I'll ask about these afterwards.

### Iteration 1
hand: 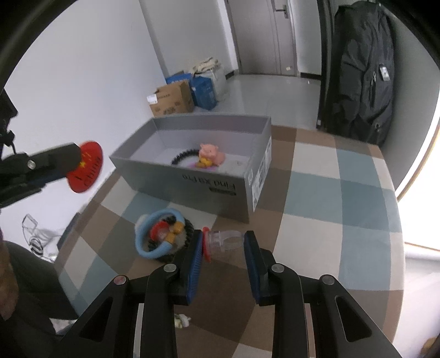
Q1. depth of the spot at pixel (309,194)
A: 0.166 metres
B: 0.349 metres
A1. A

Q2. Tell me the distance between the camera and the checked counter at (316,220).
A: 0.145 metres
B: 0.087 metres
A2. A

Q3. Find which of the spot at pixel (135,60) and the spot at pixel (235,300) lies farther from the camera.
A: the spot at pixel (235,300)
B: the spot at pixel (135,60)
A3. B

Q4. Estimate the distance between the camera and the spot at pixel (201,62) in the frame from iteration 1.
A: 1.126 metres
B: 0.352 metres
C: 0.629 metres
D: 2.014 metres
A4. A

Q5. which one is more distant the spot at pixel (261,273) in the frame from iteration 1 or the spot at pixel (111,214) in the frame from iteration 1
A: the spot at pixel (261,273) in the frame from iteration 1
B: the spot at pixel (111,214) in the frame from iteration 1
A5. B


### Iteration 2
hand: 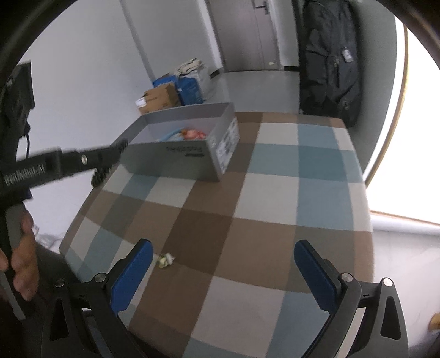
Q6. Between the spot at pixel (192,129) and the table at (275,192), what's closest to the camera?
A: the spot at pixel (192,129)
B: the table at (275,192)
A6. B

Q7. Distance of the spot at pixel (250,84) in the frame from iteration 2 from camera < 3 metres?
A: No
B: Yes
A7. B

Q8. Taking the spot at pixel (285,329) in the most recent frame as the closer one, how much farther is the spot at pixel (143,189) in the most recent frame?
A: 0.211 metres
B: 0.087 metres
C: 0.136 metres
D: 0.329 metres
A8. C

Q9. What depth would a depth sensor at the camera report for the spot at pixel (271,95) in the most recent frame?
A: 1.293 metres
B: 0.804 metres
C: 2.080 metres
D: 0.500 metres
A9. A

